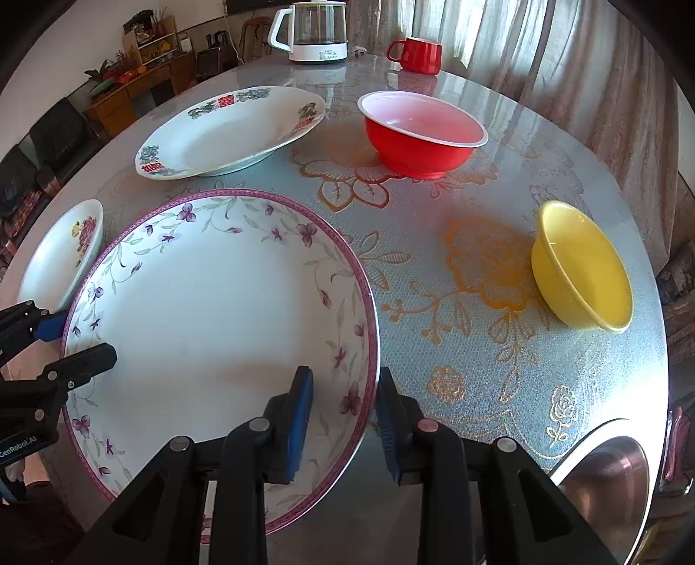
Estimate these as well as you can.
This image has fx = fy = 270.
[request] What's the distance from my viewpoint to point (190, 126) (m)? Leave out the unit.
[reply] 0.234
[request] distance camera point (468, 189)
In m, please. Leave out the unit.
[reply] 0.213
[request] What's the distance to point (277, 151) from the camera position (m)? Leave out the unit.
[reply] 0.232
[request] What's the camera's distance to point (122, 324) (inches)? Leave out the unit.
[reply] 5.8
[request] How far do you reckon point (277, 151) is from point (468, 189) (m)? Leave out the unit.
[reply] 0.189
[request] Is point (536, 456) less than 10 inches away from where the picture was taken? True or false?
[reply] true
